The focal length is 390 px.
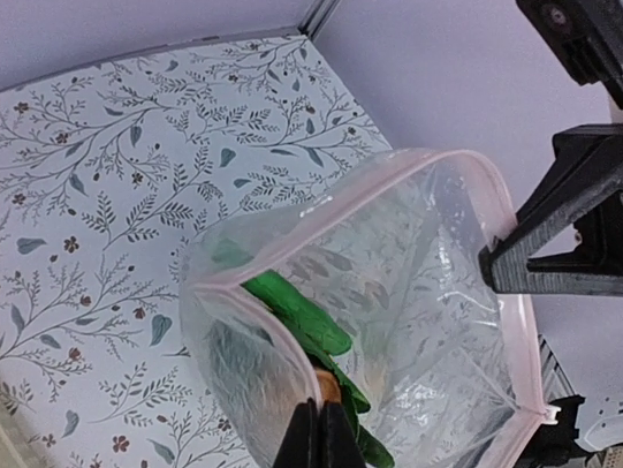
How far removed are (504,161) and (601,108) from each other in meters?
0.176

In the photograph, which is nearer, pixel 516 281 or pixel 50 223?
pixel 516 281

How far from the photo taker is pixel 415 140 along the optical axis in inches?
25.69

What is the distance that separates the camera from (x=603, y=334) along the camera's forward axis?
540 millimetres

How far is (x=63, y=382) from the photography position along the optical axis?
0.297 m

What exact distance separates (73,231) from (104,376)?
0.150 m

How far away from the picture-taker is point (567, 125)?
1.502ft

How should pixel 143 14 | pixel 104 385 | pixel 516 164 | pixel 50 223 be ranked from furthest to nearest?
pixel 516 164
pixel 143 14
pixel 50 223
pixel 104 385

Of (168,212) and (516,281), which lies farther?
(168,212)

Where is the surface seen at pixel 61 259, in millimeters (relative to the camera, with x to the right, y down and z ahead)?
(-250, 28, 339)

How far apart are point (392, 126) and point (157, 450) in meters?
0.610

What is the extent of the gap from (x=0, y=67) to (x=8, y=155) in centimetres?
12.3

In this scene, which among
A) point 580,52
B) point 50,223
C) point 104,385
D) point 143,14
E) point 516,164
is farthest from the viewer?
point 516,164

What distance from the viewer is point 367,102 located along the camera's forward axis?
0.688 m

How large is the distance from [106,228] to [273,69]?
0.363m

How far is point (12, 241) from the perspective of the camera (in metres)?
0.318

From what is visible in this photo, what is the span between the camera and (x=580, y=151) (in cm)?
13.4

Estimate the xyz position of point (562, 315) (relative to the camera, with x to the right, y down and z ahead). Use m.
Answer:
(0.446, 0.149, 0.592)

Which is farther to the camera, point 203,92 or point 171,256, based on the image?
point 203,92

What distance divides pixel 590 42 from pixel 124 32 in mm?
538

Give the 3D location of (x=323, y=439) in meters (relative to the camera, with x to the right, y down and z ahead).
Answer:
(0.003, 0.047, 0.082)

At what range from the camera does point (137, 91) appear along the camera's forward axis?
17.83 inches

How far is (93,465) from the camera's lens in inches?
10.95
